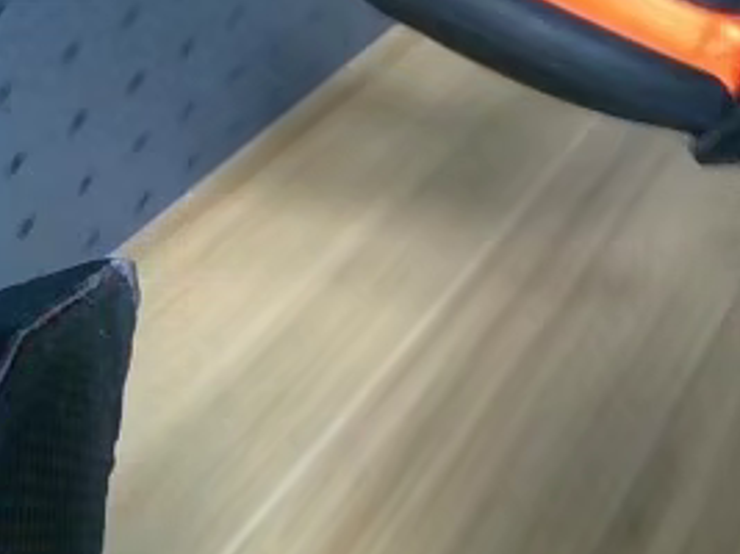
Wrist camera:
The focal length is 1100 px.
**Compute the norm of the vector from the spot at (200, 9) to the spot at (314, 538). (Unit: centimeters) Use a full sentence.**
The distance of the spot at (200, 9) from the spot at (314, 538) is about 16.8 centimetres.

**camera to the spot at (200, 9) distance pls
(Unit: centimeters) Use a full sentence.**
In this image, the depth of the spot at (200, 9) is roughly 34.5 centimetres.

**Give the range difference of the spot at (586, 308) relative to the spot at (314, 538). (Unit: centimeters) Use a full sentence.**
Seen from the camera, the spot at (586, 308) lies further off than the spot at (314, 538) by about 6.3 centimetres.

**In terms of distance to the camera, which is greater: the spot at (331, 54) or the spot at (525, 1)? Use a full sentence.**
Between the spot at (331, 54) and the spot at (525, 1), the greater distance from the camera belongs to the spot at (331, 54).

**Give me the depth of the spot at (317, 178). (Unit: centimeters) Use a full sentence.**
The spot at (317, 178) sits 38.7 centimetres from the camera.

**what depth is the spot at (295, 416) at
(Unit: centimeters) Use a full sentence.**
The distance from the camera to the spot at (295, 416) is 31.5 centimetres.

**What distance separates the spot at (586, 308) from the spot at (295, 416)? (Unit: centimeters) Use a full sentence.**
Measured point to point, the spot at (586, 308) and the spot at (295, 416) are 10.2 centimetres apart.

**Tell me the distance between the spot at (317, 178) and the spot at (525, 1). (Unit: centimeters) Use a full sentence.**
In the real scene, the spot at (317, 178) and the spot at (525, 1) are separated by 17.4 centimetres, point to point.

